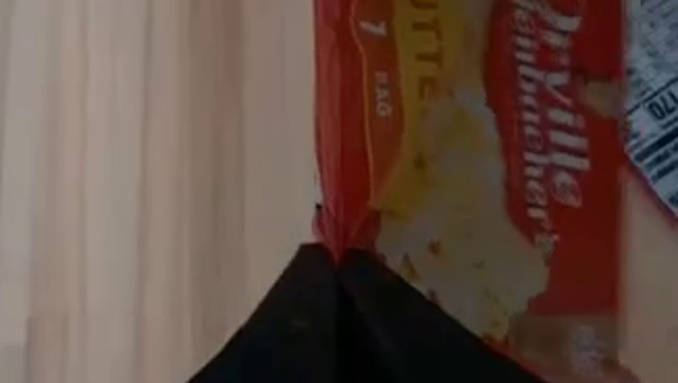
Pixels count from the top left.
Which one's nearer, the spot at pixel x=489, y=365 or the spot at pixel x=50, y=350?
=> the spot at pixel x=489, y=365
Depth estimate for the spot at pixel x=520, y=57, please.
=> about 126 mm
Range to the spot at pixel x=13, y=379?
=> about 277 mm
What distance is the spot at pixel x=32, y=213 from the camera at?
=> about 296 mm
Quick sanity check: the spot at pixel x=161, y=294 more than 300 mm out from the camera? Yes or no?
=> no
